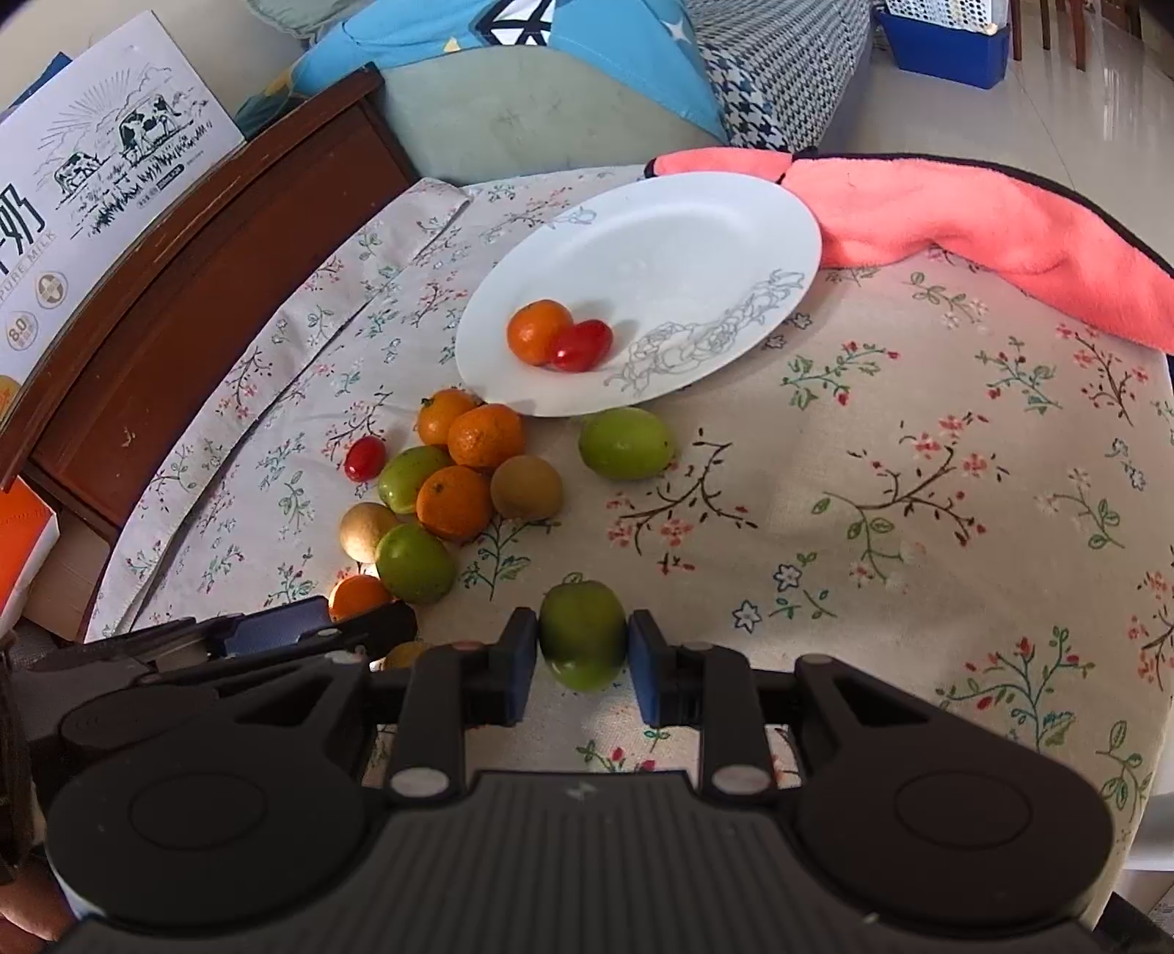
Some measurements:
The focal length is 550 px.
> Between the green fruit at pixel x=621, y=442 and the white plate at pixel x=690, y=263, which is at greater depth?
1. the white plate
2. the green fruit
1
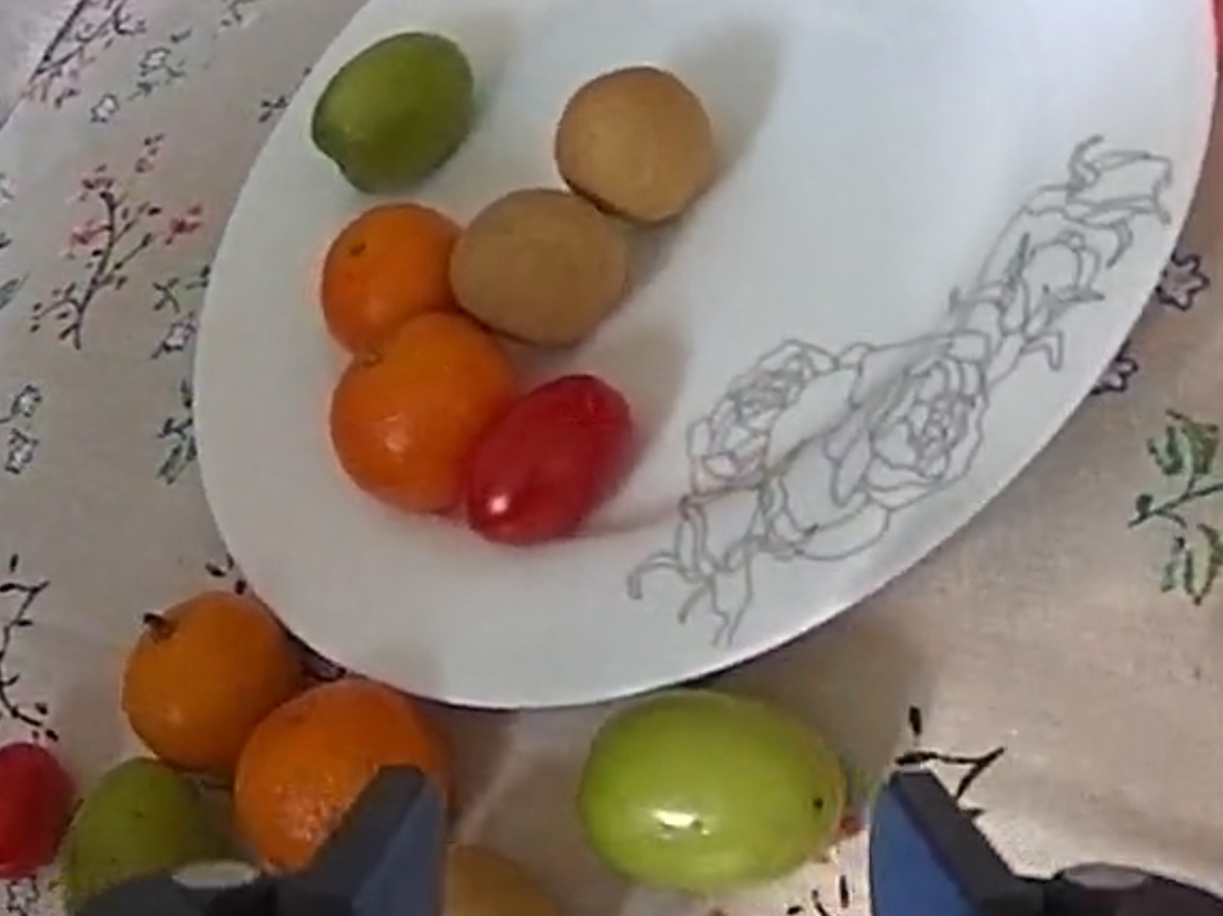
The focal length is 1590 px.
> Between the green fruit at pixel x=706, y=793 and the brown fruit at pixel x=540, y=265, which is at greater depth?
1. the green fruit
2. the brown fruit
2
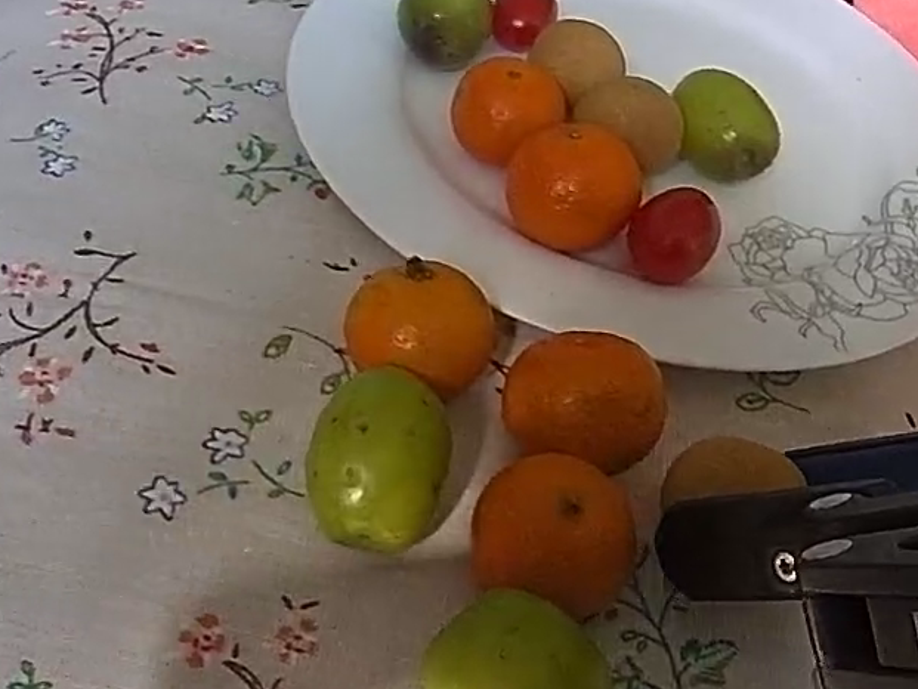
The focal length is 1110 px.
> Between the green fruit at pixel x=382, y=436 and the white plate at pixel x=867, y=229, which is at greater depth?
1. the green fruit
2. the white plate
2
